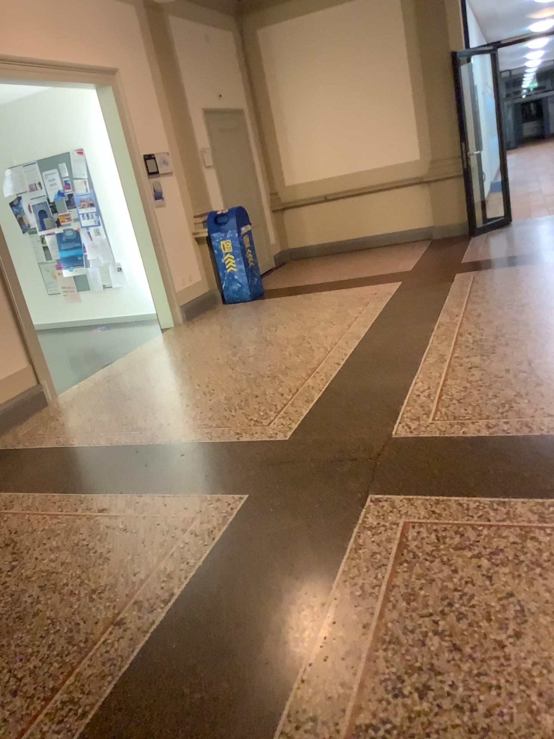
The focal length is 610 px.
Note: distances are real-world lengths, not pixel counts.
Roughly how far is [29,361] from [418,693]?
156 inches

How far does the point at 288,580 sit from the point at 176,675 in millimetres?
502

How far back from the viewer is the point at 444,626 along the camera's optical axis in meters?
1.83

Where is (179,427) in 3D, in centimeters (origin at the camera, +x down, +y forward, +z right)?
(41, 382, -60)

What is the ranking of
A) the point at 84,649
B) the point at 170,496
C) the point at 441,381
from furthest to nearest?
the point at 441,381, the point at 170,496, the point at 84,649

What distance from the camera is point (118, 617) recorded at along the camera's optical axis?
2.18 metres

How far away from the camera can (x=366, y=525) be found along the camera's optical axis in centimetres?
238

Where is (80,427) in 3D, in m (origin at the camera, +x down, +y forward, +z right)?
(0.45, 4.15, -1.32)

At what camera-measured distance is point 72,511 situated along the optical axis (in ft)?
9.92

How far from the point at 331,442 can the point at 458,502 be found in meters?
0.89

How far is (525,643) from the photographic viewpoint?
1714 millimetres

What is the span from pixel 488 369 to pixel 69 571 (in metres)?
2.52

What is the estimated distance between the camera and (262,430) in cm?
350

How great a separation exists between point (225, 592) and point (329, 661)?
0.53 meters

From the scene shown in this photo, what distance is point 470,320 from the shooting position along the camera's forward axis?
4625 millimetres

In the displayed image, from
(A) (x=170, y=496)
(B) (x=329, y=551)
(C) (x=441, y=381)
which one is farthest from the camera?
(C) (x=441, y=381)

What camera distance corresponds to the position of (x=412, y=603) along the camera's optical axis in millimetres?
1949

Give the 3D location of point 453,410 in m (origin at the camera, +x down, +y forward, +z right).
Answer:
(0.25, 3.20, 0.93)

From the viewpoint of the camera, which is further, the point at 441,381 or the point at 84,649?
the point at 441,381

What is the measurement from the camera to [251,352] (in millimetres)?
4961

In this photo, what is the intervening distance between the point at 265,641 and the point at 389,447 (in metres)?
1.29

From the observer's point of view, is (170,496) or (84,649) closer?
(84,649)
